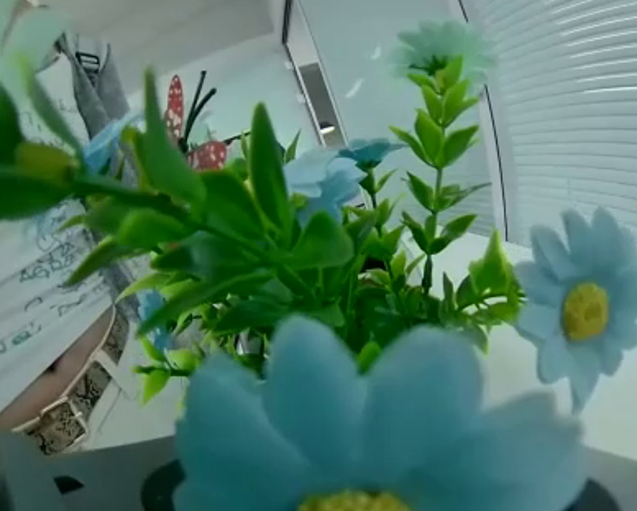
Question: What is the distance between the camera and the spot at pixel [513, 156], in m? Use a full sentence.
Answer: The z-distance from the camera to the spot at pixel [513, 156] is 0.460 m.

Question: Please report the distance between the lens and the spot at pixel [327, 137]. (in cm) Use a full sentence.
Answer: In camera coordinates, the spot at pixel [327, 137] has a depth of 239.5 cm.

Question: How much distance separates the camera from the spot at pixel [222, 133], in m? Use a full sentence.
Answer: Seen from the camera, the spot at pixel [222, 133] lies at a depth of 2.313 m.

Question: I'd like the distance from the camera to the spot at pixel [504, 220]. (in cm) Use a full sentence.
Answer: Seen from the camera, the spot at pixel [504, 220] lies at a depth of 52.4 cm.

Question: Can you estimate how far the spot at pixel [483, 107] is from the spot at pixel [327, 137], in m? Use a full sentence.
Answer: From the spot at pixel [327, 137] to the spot at pixel [483, 107] it is 2.113 m.

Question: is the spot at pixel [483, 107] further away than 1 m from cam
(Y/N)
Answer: N

